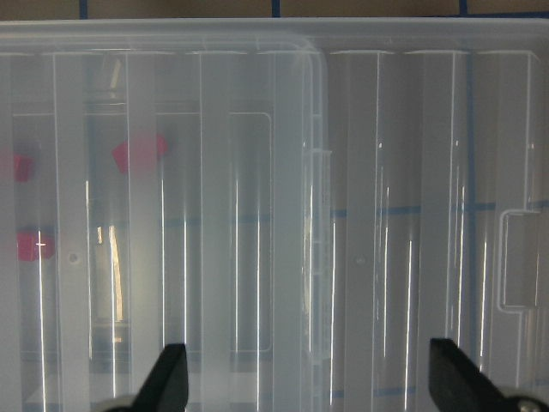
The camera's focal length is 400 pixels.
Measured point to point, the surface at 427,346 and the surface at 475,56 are 377 mm apart.
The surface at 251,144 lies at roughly 495 mm from the camera.
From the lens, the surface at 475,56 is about 503 mm away.
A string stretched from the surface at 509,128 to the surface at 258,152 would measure 322 mm.
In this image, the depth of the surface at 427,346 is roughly 520 mm.
